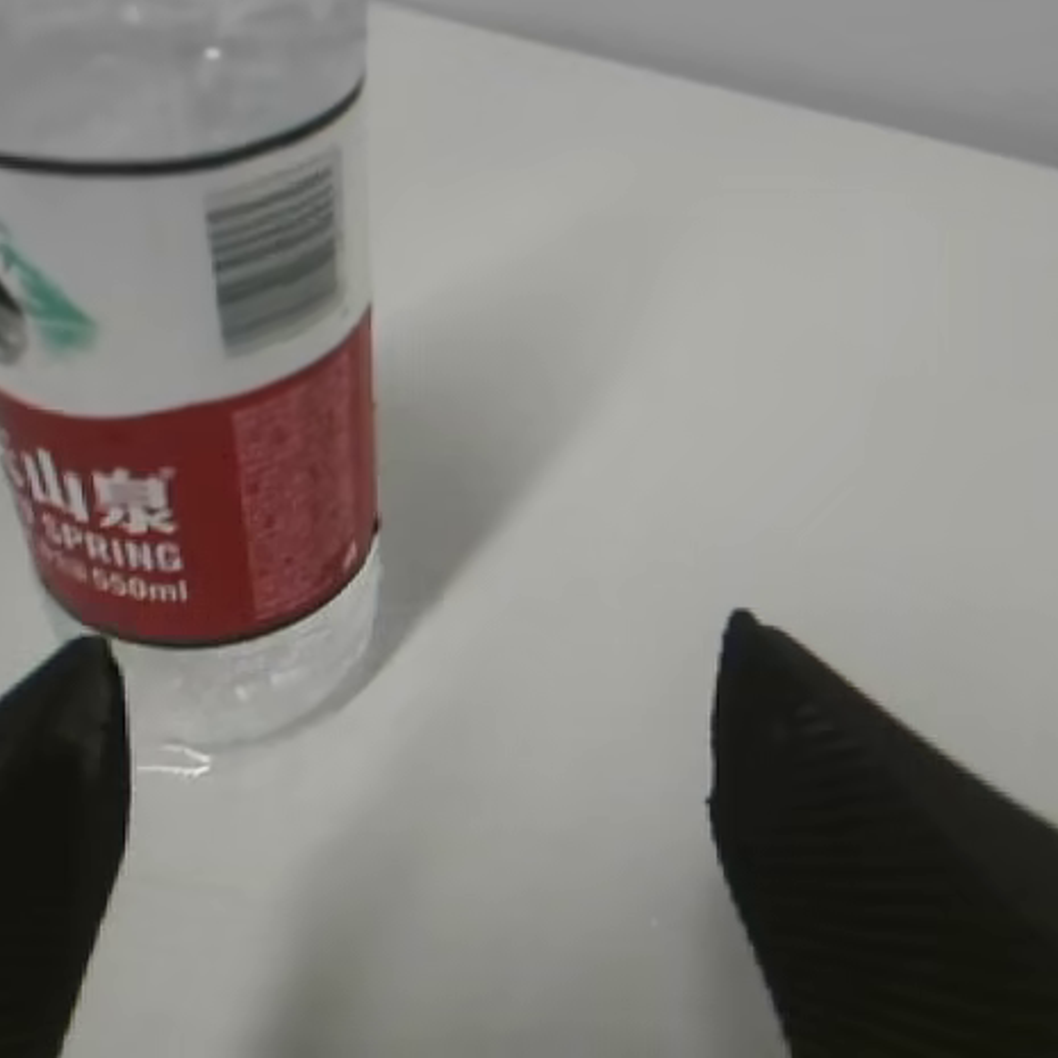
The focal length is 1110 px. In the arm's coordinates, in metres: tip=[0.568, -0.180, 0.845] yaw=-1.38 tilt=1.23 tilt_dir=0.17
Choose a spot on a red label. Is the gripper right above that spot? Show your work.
Red label: at (189, 501)
Where the gripper would land: (383, 991)
Offset right in the picture ≈ -0.033 m
Offset up in the picture ≈ 0.047 m
Picture right, in the arm's axes = (cos(yaw), sin(yaw)) = (cos(-1.38), sin(-1.38)) = (0.190, -0.982)
Picture up, in the arm's axes = (-sin(yaw), cos(yaw)) = (0.982, 0.190)
Move = offset right * picture right + offset up * picture up = -0.033 * (0.190, -0.982) + 0.047 * (0.982, 0.190) = (0.040, 0.041) m
Goal = tip + move = (0.568, -0.180) + (0.040, 0.041) = (0.608, -0.139) m
Distance to move = sqrt(0.040^2 + 0.041^2) = 0.057 m
Lined up (within 0.02 m)? 0.057 >= 0.02, so no
